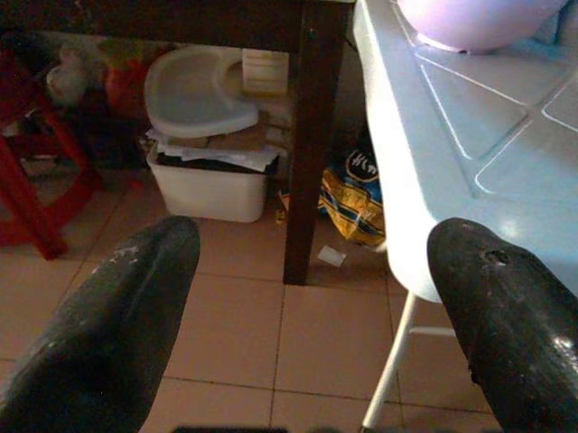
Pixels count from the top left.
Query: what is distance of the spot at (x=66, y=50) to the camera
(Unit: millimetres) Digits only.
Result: 1026
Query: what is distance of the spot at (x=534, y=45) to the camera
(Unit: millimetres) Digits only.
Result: 325
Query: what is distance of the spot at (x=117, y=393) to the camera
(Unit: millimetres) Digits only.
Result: 62
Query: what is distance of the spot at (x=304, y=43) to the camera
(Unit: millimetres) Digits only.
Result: 510
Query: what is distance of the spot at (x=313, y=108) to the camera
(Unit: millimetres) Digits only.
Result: 588
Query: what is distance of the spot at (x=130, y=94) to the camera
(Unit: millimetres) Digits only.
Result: 1077
